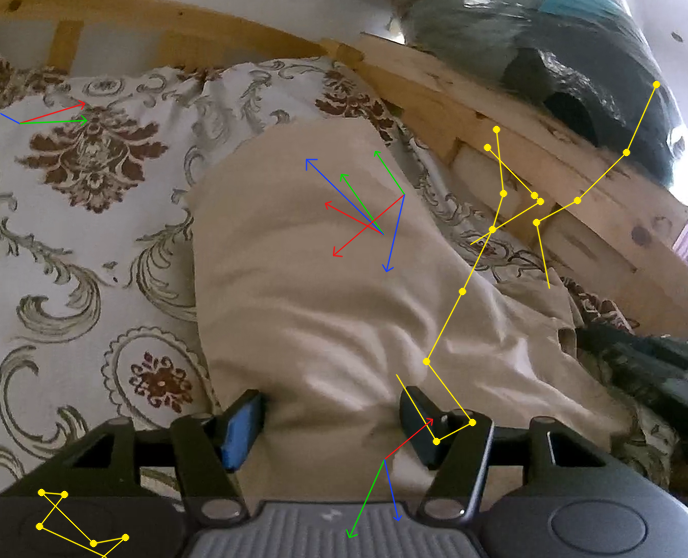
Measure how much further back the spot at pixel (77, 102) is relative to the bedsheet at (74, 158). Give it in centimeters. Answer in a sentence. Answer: Along the optical axis, the spot at pixel (77, 102) lies beyond the bedsheet at (74, 158) by 6.3 cm.
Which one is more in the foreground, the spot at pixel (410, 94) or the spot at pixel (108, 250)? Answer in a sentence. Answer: Of the spot at pixel (410, 94) and the spot at pixel (108, 250), the one in front from the camera's view is the spot at pixel (108, 250).
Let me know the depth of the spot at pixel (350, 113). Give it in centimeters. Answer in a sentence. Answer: The camera is separated from the spot at pixel (350, 113) by 53.0 cm.
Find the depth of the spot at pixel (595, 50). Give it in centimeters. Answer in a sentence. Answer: In this image, the depth of the spot at pixel (595, 50) is roughly 35.9 cm.
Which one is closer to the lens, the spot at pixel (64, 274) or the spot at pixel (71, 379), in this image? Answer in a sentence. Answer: Of the spot at pixel (64, 274) and the spot at pixel (71, 379), nearest the camera position is the spot at pixel (71, 379).
